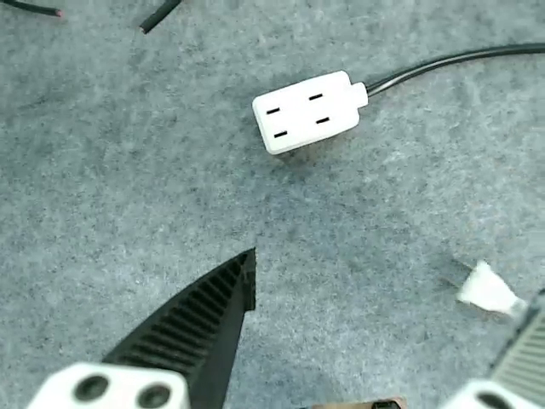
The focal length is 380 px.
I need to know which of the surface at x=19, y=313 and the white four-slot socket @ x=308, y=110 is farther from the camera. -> surface at x=19, y=313
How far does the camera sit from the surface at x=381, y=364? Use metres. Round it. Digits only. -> 0.23
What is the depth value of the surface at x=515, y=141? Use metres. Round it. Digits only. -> 0.20
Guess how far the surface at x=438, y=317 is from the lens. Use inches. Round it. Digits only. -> 9
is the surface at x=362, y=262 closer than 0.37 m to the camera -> yep
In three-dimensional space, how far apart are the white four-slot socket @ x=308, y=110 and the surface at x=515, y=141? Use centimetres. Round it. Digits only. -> 11
